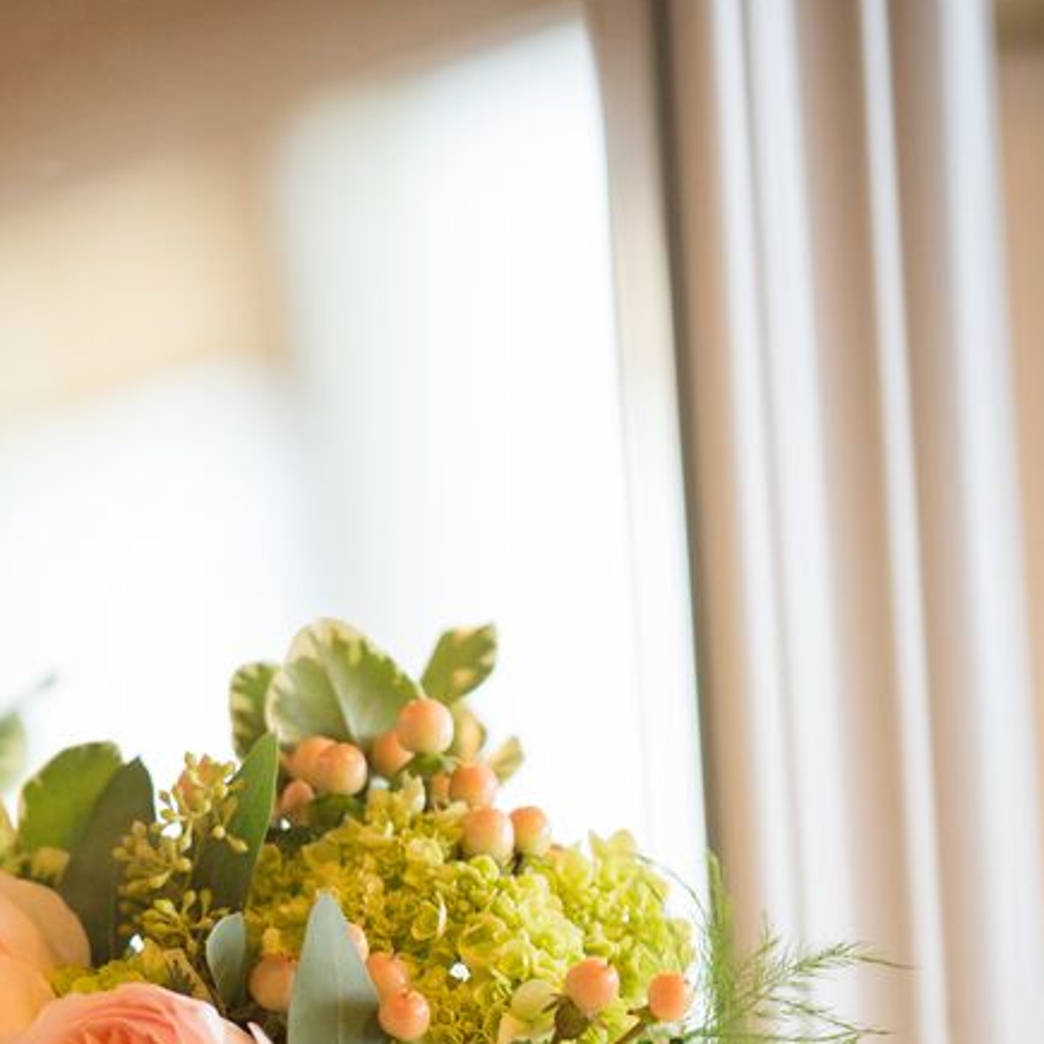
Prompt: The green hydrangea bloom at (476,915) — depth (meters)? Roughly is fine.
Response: Close to 0.60 meters.

